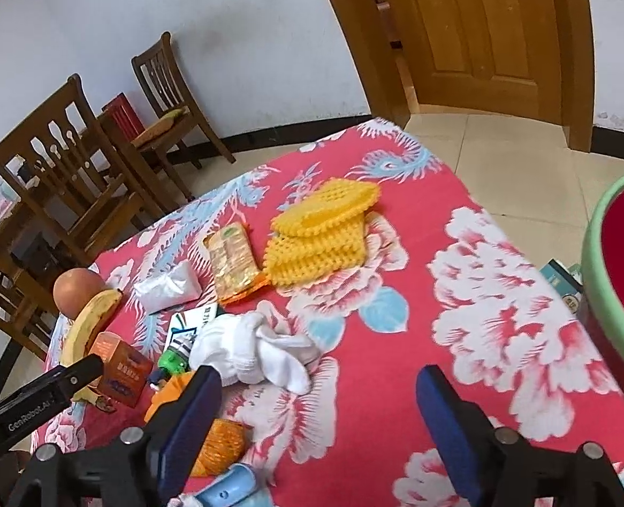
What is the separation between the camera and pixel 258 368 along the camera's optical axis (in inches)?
7.45

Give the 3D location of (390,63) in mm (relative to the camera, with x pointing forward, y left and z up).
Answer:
(1298, -349, 874)

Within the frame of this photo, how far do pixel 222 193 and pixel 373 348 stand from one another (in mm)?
312

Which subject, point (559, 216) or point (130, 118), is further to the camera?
point (130, 118)

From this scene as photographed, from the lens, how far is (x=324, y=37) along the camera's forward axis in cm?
118.8

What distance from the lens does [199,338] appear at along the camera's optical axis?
0.20 m

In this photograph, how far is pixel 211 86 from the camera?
1.63 meters

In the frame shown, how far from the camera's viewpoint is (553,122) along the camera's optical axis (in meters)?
1.12

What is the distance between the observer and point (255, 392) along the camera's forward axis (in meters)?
0.21

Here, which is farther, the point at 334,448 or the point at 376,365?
the point at 376,365

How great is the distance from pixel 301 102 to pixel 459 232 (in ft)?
4.92

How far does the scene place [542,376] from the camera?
0.466ft

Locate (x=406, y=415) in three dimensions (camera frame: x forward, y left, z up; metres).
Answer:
(0.161, -0.053, -0.089)

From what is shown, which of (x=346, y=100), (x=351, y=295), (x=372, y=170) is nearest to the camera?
(x=351, y=295)

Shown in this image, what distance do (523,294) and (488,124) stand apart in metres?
1.42

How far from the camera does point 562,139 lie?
3.424 feet

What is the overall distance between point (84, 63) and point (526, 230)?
2.84m

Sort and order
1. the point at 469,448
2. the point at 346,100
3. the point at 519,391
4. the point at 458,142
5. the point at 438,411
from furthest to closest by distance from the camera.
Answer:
1. the point at 346,100
2. the point at 458,142
3. the point at 519,391
4. the point at 438,411
5. the point at 469,448

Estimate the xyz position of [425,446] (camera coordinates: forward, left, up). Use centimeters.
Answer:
(14.5, -6.0, -10.1)

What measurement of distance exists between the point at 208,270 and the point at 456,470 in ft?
0.96

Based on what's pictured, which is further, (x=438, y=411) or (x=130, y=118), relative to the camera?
(x=130, y=118)

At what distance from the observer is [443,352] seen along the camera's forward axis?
0.18 meters

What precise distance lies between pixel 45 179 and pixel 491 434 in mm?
1209
